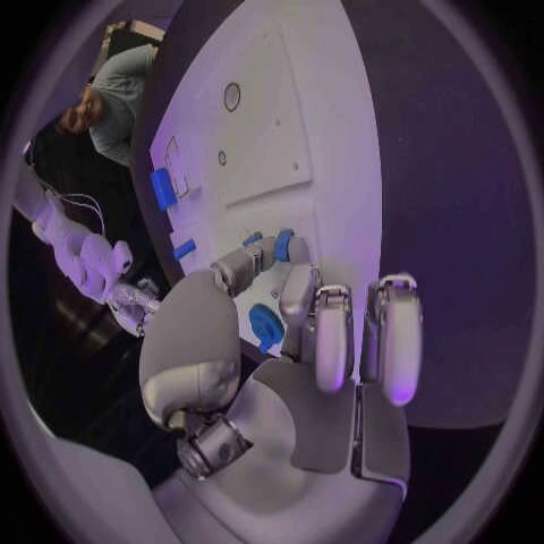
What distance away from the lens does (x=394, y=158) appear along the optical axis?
0.071 metres

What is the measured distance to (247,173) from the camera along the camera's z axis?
12.9 centimetres

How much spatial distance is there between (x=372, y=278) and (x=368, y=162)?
7.2 centimetres

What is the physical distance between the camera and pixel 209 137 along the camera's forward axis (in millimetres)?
134

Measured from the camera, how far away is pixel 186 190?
17.1 centimetres

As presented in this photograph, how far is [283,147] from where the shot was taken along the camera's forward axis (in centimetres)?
10.4

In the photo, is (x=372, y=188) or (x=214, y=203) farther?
(x=214, y=203)

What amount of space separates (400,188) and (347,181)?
39mm

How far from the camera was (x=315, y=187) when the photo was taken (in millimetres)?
110

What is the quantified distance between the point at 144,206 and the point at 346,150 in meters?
0.517

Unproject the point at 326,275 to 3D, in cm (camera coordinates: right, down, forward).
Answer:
(4.8, 0.2, 13.5)

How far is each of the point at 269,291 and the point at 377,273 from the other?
0.120m

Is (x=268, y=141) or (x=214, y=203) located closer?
(x=268, y=141)

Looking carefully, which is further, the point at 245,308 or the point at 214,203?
the point at 245,308

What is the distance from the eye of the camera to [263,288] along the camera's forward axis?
7.44 inches

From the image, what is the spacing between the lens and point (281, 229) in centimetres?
13.8

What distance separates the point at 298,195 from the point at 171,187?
222 millimetres

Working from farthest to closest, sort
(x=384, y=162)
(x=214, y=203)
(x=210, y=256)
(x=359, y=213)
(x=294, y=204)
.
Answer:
(x=210, y=256) > (x=214, y=203) > (x=294, y=204) > (x=359, y=213) > (x=384, y=162)

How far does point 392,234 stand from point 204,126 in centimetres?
19.9

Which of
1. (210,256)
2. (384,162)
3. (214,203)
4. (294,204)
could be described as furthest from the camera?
(210,256)

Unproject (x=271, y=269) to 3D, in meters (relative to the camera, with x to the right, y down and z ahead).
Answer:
(-0.002, -0.003, 0.168)

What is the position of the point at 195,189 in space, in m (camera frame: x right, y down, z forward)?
(-0.102, -0.087, 0.176)

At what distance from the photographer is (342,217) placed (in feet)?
0.354
